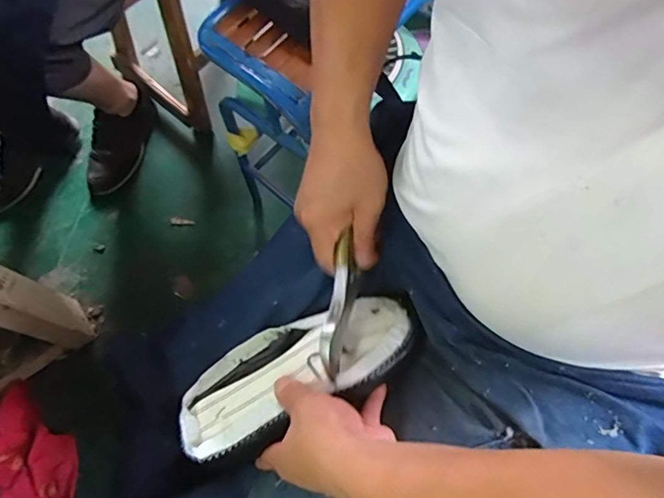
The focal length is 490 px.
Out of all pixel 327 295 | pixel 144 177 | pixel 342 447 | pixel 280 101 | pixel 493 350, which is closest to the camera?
pixel 342 447

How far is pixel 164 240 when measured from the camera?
1.185 m

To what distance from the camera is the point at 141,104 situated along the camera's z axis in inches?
51.25

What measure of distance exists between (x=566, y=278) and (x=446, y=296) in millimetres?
132

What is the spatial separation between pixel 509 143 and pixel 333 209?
0.165 metres

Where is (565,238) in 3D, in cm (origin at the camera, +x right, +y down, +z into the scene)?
(11.6, -0.5, 23.5)

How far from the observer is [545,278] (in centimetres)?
26.9

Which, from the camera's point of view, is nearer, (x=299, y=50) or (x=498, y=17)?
(x=498, y=17)

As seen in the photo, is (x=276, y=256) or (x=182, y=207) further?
(x=182, y=207)

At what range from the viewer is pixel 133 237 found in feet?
3.904

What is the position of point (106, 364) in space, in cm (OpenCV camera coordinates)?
(-46.5, 24.1, 108.2)

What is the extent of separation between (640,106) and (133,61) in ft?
4.776

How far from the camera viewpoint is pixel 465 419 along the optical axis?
384 millimetres

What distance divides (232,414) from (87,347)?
2.486 feet

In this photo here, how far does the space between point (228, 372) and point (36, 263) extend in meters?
0.943

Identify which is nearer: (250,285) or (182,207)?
(250,285)

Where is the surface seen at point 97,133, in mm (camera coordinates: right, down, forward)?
(-553, -273, 1246)

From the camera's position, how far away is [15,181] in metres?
1.284

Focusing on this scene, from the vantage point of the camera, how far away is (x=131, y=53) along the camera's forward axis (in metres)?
1.396

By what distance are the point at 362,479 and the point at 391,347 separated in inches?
5.28

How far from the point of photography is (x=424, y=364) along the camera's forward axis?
42.7 centimetres

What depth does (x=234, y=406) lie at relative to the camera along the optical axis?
17.39 inches

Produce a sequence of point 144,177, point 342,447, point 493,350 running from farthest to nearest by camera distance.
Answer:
point 144,177 → point 493,350 → point 342,447
